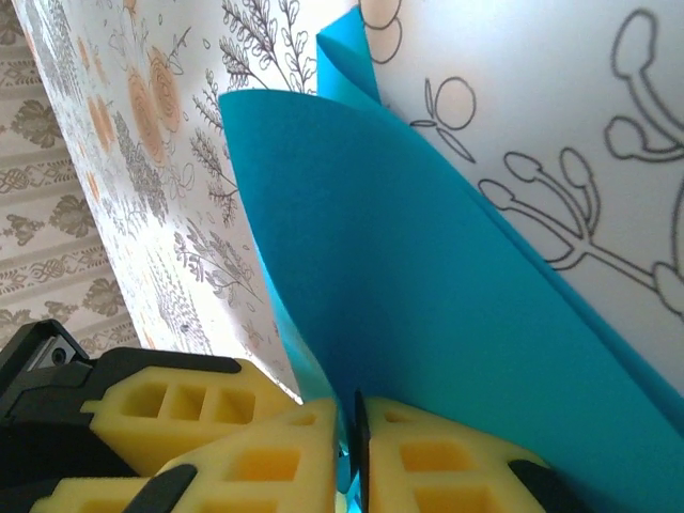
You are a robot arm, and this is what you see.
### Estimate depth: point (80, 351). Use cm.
14.3 cm.

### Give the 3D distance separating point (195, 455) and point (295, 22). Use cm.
7.8 cm.

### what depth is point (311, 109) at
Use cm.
6.7 cm.

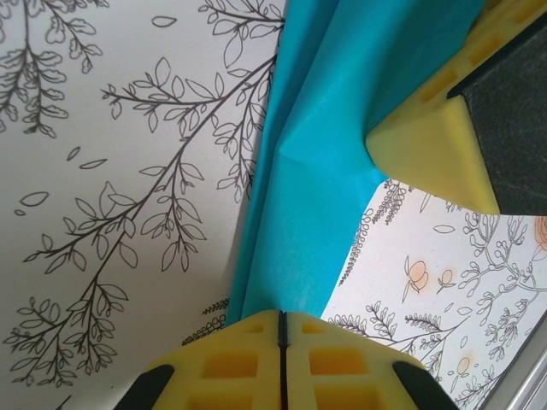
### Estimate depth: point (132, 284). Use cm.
8.6 cm.

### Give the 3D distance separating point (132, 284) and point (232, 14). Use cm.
7.5 cm.

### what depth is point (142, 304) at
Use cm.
8.8 cm.

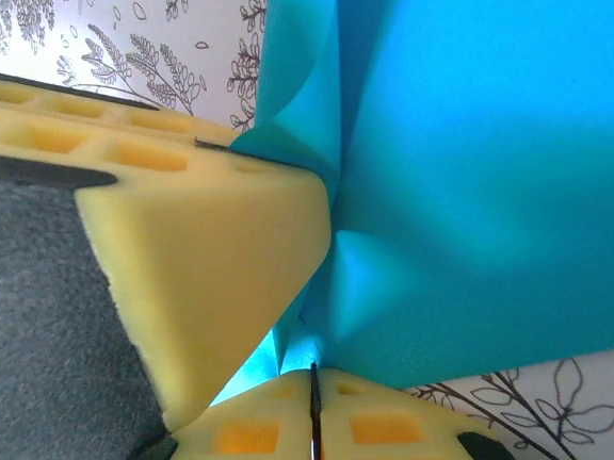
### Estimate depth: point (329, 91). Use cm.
6.7 cm.

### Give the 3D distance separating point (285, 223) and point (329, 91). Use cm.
2.3 cm.

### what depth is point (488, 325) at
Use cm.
6.1 cm.

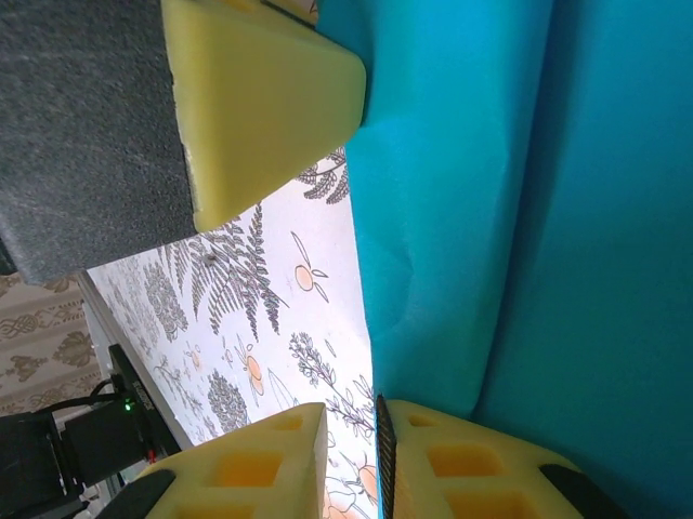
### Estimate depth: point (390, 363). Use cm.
9.1 cm.

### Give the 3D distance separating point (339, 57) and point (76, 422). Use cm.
42.0 cm.

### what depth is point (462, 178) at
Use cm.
6.8 cm.

